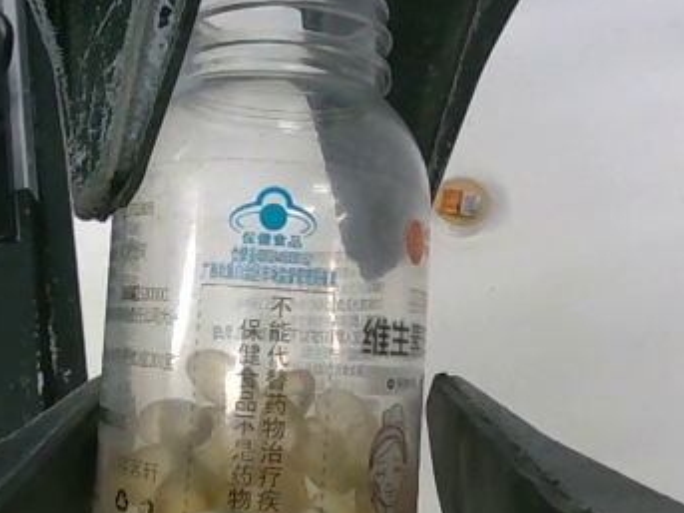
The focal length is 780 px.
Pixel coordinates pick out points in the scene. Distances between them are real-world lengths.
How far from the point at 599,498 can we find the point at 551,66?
54.5 centimetres

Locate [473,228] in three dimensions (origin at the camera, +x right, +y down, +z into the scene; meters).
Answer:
(0.087, -0.018, 0.531)

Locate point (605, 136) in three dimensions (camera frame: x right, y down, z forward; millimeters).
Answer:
(182, -83, 563)

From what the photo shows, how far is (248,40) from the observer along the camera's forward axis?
115 mm

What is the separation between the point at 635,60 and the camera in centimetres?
59.2

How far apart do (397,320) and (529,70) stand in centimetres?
51.6

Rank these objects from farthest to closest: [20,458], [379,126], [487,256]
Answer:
1. [487,256]
2. [379,126]
3. [20,458]

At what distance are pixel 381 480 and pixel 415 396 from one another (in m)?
0.014

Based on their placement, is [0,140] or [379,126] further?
[0,140]

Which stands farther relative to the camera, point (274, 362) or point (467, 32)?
point (467, 32)

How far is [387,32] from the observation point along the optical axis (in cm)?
12.9

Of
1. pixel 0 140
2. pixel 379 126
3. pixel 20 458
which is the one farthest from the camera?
pixel 0 140

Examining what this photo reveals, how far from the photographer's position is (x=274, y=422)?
0.333ft

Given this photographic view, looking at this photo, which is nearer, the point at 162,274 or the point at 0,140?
the point at 162,274

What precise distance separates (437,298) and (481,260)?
0.040m

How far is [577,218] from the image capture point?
1.749ft

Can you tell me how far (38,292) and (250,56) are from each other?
44.8 centimetres

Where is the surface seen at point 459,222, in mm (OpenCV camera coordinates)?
(77, -22, 529)

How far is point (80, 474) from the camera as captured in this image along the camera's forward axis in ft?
0.364

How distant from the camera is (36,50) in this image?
2.029 feet

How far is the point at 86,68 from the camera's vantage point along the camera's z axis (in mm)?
115

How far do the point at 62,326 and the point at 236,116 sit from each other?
0.440 m

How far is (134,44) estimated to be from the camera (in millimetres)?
106
